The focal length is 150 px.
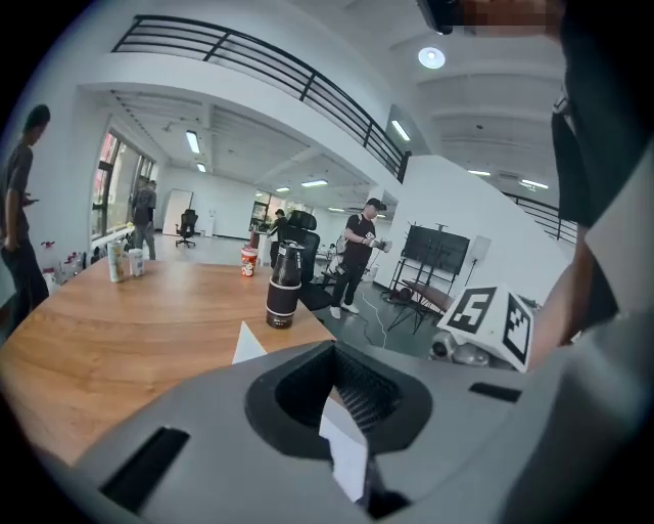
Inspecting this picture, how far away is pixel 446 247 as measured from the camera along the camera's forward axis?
2.54 m

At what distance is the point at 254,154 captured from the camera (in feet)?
10.44

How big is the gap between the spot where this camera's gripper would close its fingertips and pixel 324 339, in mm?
388

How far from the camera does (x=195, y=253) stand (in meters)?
3.40

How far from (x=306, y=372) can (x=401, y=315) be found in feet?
9.73

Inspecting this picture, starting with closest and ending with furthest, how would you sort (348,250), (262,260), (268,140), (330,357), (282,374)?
1. (282,374)
2. (330,357)
3. (348,250)
4. (268,140)
5. (262,260)

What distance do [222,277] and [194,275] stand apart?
128 mm

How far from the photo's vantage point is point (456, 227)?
2.54 meters

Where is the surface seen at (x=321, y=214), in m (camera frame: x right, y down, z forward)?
(-0.306, -1.688, 5.199)

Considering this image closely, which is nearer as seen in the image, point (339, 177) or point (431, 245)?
point (431, 245)

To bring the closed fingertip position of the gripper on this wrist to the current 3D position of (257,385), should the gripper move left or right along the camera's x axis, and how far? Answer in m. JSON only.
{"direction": "left", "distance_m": 0.039}

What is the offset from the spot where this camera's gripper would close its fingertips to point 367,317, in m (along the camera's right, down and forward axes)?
(0.570, 0.801, 2.181)

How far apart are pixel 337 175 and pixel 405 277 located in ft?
9.90

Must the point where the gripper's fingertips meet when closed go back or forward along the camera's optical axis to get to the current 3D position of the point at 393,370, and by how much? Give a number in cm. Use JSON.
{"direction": "back", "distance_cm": 4.8}

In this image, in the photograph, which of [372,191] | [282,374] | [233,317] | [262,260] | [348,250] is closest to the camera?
[282,374]

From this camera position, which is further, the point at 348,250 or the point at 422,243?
the point at 422,243

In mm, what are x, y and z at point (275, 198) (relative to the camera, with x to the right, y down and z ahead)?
(-2117, -2513, 5513)

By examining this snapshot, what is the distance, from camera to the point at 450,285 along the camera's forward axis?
2463mm

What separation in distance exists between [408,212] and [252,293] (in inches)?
151.22

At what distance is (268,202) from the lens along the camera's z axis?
18.366 feet

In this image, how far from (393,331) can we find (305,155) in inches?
146.63

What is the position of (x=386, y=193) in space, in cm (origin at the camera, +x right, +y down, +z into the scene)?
(140.6, -172.0, 352.1)

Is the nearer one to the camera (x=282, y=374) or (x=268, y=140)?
(x=282, y=374)

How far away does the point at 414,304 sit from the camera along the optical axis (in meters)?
3.05

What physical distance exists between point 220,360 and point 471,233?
3.64m

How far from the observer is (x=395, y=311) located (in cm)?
275.2

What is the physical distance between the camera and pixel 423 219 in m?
3.10
